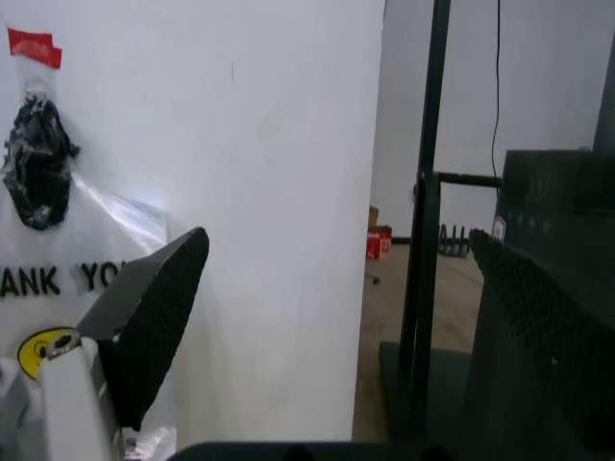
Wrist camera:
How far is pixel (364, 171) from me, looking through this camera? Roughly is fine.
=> 55 centimeters
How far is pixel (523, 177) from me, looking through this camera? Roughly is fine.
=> 44 centimeters
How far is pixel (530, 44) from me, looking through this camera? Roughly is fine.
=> 238 centimeters
